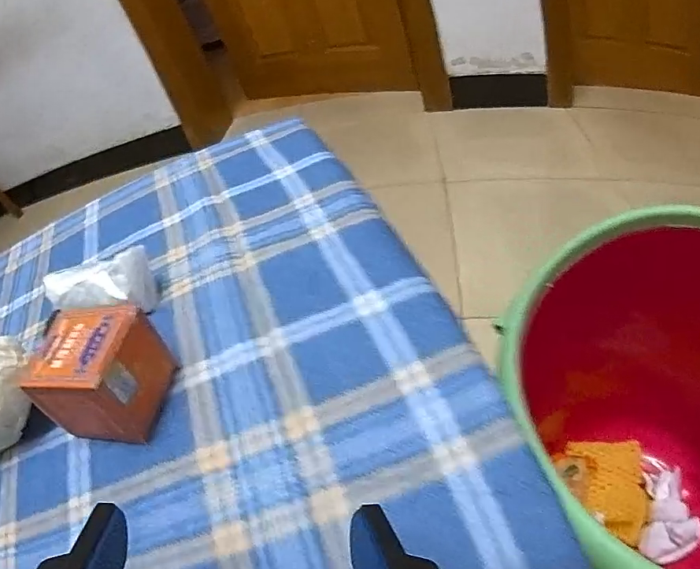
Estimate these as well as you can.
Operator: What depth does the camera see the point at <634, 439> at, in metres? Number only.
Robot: 0.39
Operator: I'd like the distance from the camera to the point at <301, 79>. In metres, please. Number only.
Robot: 1.92
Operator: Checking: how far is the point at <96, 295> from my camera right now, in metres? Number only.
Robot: 0.24
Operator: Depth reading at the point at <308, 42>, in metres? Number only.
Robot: 1.79
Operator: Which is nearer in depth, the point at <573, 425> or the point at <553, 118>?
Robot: point at <573, 425>
